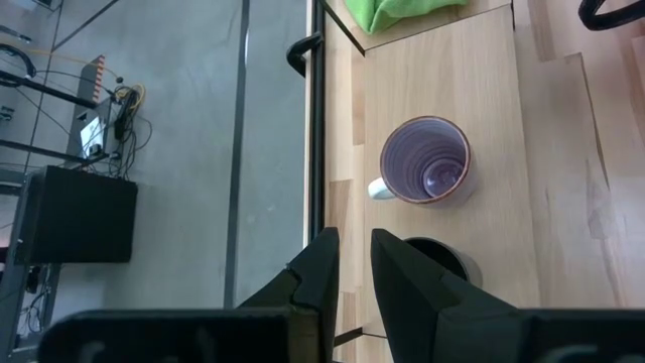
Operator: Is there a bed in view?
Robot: No.
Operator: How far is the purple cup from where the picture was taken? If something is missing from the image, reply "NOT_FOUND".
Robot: 0.38 m.
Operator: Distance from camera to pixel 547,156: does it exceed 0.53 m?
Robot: No.
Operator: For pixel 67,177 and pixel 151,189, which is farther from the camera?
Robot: Pixel 151,189.
